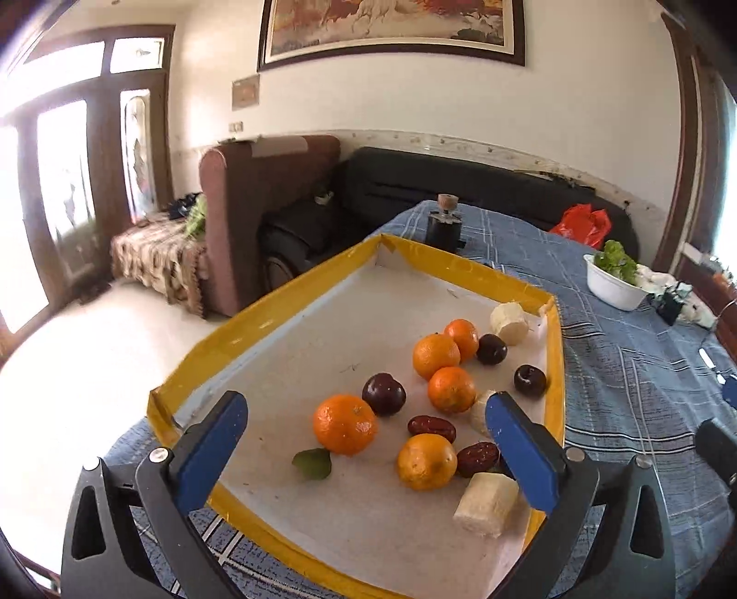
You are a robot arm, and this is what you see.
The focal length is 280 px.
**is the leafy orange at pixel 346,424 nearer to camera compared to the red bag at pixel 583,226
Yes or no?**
Yes.

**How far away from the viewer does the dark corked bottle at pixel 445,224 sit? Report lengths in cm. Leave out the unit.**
42.6

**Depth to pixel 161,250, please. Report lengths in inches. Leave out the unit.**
54.1

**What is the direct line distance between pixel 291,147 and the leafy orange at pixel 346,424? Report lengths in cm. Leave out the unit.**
148.7

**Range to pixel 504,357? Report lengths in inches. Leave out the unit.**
8.9

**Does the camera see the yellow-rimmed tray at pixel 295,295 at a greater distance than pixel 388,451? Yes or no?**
Yes.

